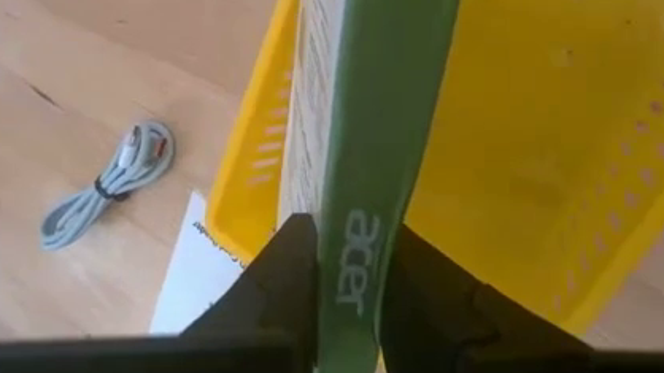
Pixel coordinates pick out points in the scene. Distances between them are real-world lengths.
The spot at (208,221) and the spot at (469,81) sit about 105 millimetres from each other.
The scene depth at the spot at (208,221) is 184 millimetres.
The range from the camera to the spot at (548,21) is 169 millimetres.
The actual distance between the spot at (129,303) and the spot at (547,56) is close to 256 millimetres.
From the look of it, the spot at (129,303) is 304 millimetres from the camera.
